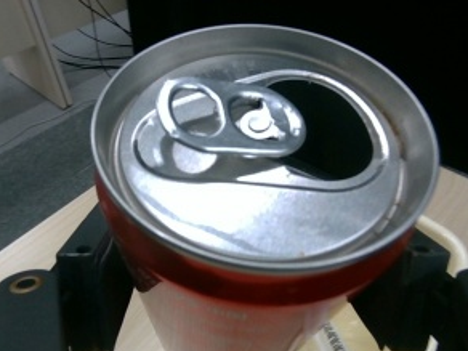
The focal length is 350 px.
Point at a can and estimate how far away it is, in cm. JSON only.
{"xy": [266, 156], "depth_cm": 6.7}
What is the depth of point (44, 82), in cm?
167.3
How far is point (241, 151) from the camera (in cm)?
6.6
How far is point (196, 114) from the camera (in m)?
0.074
